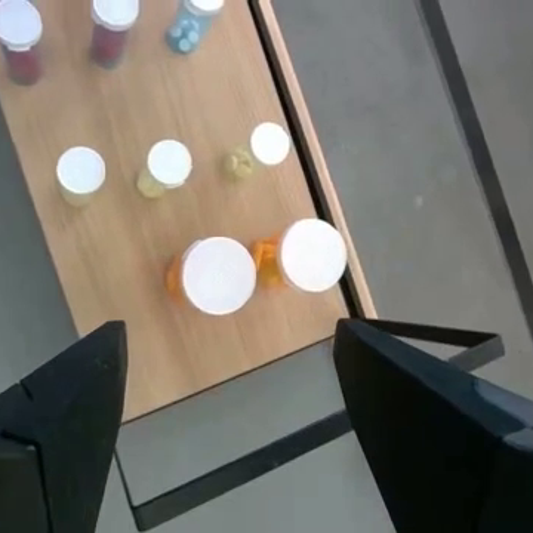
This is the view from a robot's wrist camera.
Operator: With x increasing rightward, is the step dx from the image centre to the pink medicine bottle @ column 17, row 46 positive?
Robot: No.
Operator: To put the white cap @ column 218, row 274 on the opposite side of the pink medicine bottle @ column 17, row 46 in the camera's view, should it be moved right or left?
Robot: Left.
